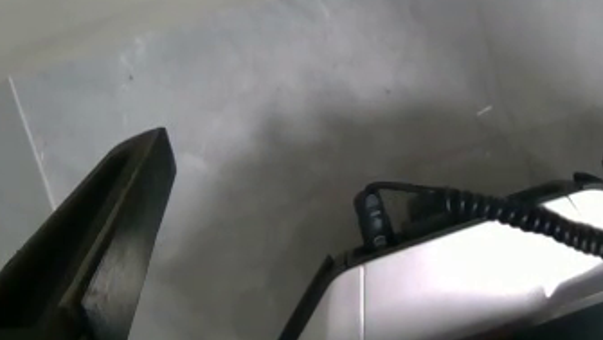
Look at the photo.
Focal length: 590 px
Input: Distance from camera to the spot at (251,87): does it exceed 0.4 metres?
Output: Yes.
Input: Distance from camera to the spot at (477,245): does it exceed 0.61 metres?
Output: No.
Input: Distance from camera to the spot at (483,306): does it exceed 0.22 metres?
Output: Yes.
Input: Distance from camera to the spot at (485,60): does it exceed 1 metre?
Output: No.
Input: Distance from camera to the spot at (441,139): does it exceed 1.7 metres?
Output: No.
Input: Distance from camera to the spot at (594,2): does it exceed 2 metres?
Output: No.
